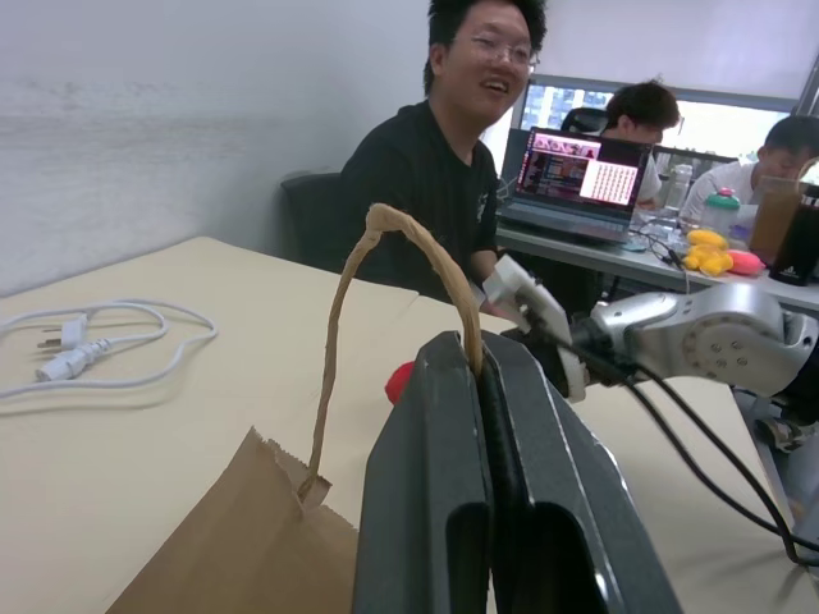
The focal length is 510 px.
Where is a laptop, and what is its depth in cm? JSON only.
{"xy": [579, 179], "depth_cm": 135.4}
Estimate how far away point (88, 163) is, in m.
0.68
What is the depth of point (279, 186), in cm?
103.5
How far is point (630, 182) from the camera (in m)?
1.31
